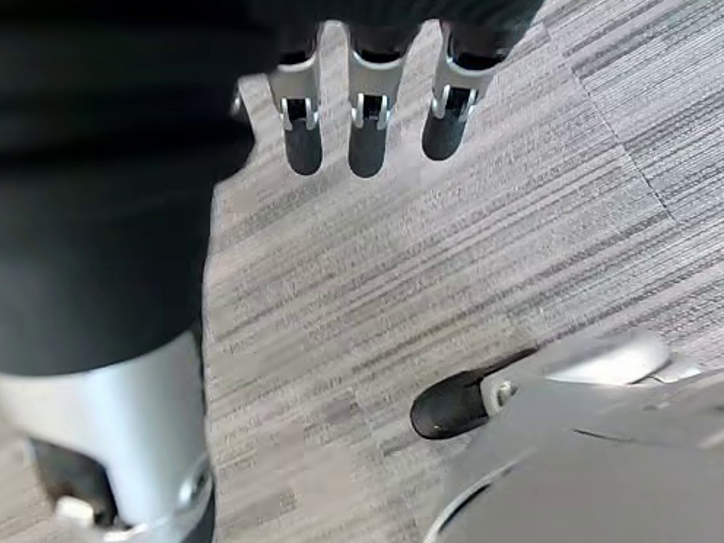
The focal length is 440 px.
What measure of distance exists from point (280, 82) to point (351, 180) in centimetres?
45.3

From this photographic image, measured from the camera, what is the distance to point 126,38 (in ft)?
0.15

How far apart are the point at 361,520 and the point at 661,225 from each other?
1.623 feet

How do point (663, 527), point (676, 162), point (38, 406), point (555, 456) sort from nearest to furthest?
point (38, 406), point (663, 527), point (555, 456), point (676, 162)

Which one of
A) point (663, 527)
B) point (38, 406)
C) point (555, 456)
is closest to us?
point (38, 406)

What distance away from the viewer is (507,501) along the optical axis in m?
0.14

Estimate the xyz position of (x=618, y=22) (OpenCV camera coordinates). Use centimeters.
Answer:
(31.1, -30.3, 55.6)

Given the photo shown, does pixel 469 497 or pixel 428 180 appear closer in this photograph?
pixel 469 497

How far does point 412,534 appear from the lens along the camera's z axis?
0.53 meters

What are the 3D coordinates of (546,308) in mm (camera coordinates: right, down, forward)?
(216, 44, 530)

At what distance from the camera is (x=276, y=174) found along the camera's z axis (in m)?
0.61

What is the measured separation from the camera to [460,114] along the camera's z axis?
6.19 inches

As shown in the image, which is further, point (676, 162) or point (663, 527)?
point (676, 162)

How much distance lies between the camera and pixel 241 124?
0.06m

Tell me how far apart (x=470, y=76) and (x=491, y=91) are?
1.595 ft

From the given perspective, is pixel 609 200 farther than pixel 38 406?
Yes

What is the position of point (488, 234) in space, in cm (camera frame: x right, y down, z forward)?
(15.5, -4.6, 55.2)

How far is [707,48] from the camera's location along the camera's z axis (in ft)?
1.76

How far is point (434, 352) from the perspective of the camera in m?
0.55

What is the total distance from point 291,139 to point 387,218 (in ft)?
1.34

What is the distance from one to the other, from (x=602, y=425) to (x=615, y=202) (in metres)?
0.45

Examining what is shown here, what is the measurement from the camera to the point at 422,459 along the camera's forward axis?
1.749 feet

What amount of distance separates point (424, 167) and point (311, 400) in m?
0.34
